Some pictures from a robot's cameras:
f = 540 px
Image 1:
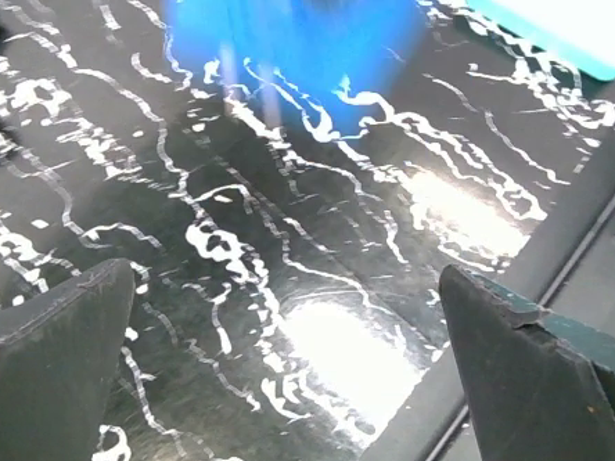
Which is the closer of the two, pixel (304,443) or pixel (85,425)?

Pixel (85,425).

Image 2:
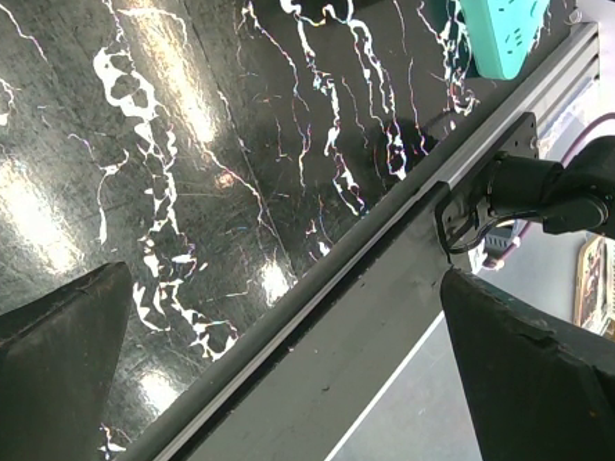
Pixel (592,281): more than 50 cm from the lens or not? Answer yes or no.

Yes.

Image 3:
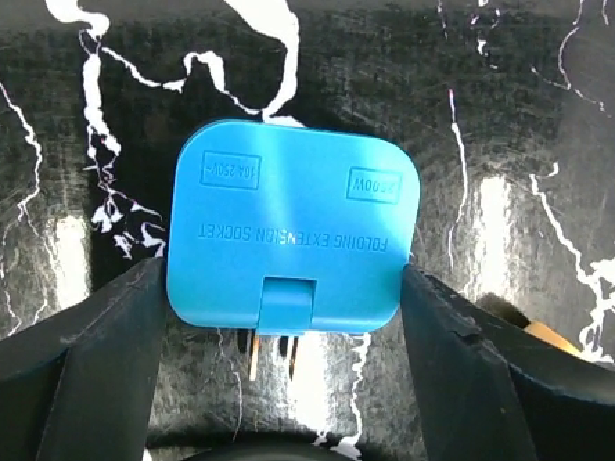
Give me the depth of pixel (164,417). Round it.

16 cm.

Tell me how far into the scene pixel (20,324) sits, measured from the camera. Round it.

15 cm.

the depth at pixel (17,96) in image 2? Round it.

24 cm.

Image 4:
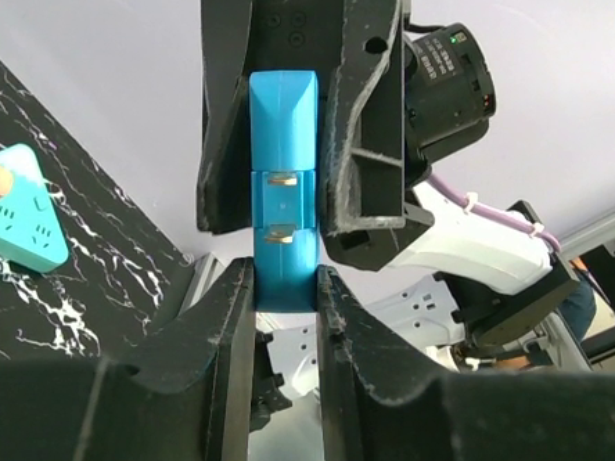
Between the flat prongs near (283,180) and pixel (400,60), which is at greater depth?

Pixel (400,60).

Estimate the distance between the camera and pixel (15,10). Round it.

69 cm.

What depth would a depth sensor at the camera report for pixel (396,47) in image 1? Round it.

47 cm.

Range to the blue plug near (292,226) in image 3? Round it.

14 cm.

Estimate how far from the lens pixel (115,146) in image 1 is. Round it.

43 cm.

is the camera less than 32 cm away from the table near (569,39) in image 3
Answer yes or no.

Yes.

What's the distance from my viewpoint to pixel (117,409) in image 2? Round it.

31 cm.

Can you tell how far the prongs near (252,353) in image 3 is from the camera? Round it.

16 cm.

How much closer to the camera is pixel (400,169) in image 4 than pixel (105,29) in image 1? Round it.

25 cm.

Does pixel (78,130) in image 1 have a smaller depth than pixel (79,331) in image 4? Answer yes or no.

Yes.

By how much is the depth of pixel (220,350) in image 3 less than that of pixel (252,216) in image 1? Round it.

26 cm.

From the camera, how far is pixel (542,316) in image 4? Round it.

51 cm.

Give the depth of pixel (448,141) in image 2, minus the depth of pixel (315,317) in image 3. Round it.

37 cm.

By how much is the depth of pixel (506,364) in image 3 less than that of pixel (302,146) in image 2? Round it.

29 cm.

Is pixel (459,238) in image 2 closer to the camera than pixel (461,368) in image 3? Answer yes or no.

No.

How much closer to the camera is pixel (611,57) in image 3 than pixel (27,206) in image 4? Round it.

37 cm.

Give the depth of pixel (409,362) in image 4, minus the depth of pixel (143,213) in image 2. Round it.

-21 cm.

